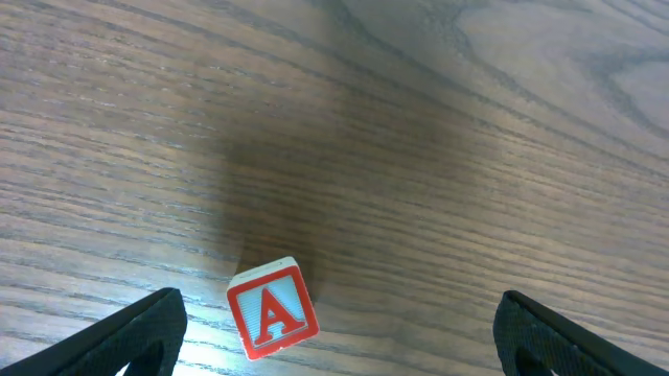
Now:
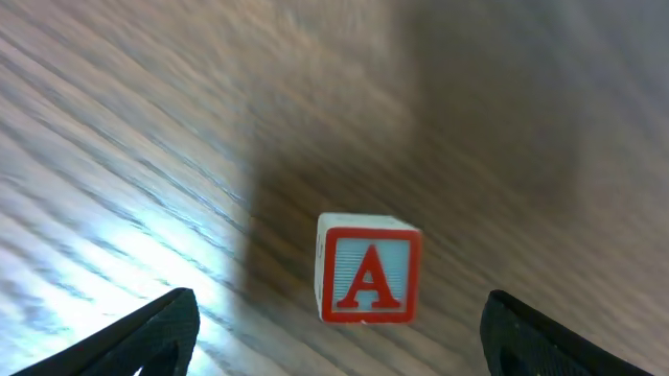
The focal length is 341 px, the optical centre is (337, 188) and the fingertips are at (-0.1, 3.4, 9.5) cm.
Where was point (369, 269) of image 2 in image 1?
[269, 307]
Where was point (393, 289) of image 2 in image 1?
[294, 315]
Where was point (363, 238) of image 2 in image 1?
[255, 287]
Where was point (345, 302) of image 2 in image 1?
[261, 338]
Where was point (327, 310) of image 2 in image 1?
[250, 349]
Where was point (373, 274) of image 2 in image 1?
[274, 309]
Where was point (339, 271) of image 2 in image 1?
[248, 317]
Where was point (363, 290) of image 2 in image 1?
[271, 324]
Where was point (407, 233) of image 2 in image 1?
[287, 270]
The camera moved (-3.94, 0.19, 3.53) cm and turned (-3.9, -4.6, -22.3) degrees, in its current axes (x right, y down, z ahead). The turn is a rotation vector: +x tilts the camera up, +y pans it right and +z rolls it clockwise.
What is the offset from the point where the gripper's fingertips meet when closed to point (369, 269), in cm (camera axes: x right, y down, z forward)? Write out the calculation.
In image 1: (269, 307)
Lens distortion: small
With the camera's turn undone = (269, 307) rotated by (3.9, 4.6, 22.3) degrees = (263, 252)
Disparity in x = 263 − 369 = -106 px
Pixels from centre = 263 − 337 = -74 px
Depth = (focal length × move right − pixels from centre × move ahead) / disparity = (341 × (-3.94) − (-74) × 3.53) / (-106) = (-1343.54 − (-261.22)) / (-106) = -1082.32 / (-106) = 10.2 cm
Right of the camera = (x − centre x) × depth / focal length = (369 − 337) × 10.2 / 341 = 1.0 cm
Down from the camera = (y − centre y) × depth / focal length = (269 − 188) × 10.2 / 341 = 2.4 cm
Offset = (right, down, depth) − fingertips = (1.0, 2.4, 10.2) − (-0.1, 3.4, 9.5) = (1.1, -1.0, 0.7) cm
Would the fingertips close on that exact spot? maybe
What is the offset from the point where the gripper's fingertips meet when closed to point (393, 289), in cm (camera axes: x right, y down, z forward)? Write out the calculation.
In image 1: (294, 315)
Lens distortion: small
With the camera's turn undone = (294, 315) rotated by (3.9, 4.6, 22.3) degrees = (282, 269)
Disparity in x = 282 − 393 = -111 px
Pixels from centre = 282 − 337 = -55 px
Depth = (focal length × move right − pixels from centre × move ahead) / disparity = (341 × (-3.94) − (-55) × 3.53) / (-111) = (-1343.54 − (-194.15)) / (-111) = -1149.39 / (-111) = 10.4 cm
Right of the camera = (x − centre x) × depth / focal length = (393 − 337) × 10.4 / 341 = 1.7 cm
Down from the camera = (y − centre y) × depth / focal length = (289 − 188) × 10.4 / 341 = 3.1 cm
Offset = (right, down, depth) − fingertips = (1.7, 3.1, 10.4) − (-0.1, 3.4, 9.5) = (1.8, -0.3, 0.9) cm
Would the fingertips close on that exact spot? maybe
